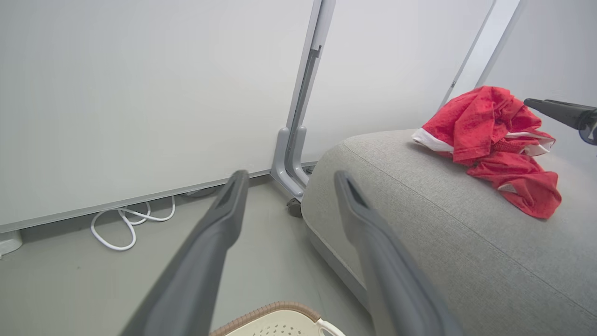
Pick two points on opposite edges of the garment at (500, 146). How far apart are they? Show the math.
Physical size ~ 14.4 cm
Endpoints: (480, 178), (526, 107)
Size in the image = sqrt((526 - 480)**2 + (178 - 107)**2) = 85 px
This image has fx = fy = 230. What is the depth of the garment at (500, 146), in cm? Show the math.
Distance = focal length * physical size / size in the image = 230 * 14.4 / 85 = 39.0 cm
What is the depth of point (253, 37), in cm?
54.8
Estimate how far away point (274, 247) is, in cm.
64.2
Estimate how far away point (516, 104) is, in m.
0.38
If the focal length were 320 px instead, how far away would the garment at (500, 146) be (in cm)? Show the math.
Distance = focal length * physical size / size in the image = 320 * 14.4 / 85 = 54.2 cm
